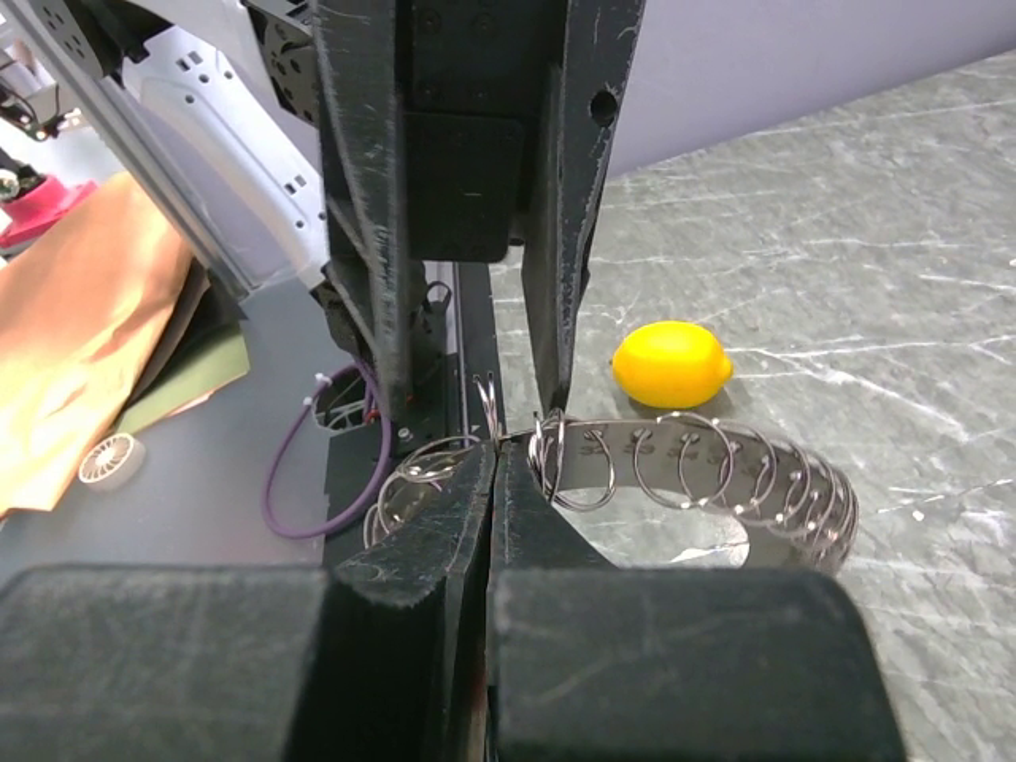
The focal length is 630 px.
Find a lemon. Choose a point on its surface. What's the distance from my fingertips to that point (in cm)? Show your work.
Where the fingertips would meet: at (497, 455), depth ~ 14.9 cm
Lemon: at (672, 364), depth ~ 45.5 cm
Ahead = object depth - fingertip depth = 45.5 - 14.9 = 30.6 cm
Right of the fingertips ~ 11.6 cm
Down from the fingertips ~ -2.8 cm
Distance = sqrt(ahead**2 + right**2 + down**2) = sqrt(30.6**2 + 11.6**2 + (-2.8)**2) = 32.8 cm
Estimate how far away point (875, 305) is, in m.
0.505
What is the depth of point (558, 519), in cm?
9.5
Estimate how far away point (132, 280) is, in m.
0.802
